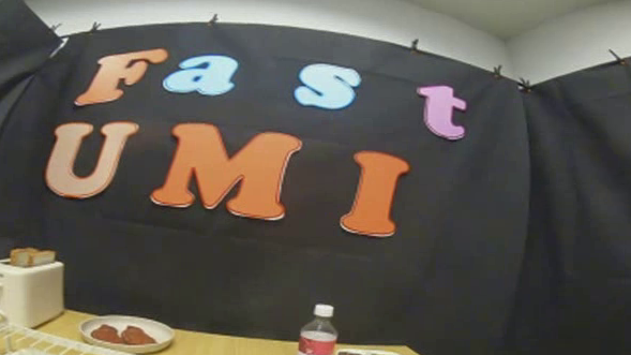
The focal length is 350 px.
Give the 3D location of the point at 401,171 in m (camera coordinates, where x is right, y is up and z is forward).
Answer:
(0.237, 0.027, 0.965)

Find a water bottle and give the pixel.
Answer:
(316, 341)

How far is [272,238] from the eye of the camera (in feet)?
2.796

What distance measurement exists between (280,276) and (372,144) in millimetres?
480

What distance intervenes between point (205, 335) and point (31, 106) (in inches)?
40.04

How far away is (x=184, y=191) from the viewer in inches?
33.75

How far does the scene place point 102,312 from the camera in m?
0.725

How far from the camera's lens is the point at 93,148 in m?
0.858

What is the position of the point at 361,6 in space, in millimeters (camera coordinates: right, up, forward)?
(207, 911, 1420)

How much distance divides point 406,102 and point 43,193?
3.644 ft

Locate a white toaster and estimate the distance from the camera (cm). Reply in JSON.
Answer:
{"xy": [23, 291], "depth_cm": 47.6}

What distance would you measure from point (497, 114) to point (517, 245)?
51.4 centimetres

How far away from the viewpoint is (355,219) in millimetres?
900

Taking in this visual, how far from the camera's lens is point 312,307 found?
815mm

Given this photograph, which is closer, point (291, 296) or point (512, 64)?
point (291, 296)

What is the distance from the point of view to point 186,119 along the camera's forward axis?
0.921 meters

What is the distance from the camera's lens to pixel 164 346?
584 millimetres

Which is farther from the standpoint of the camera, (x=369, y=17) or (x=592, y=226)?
(x=369, y=17)
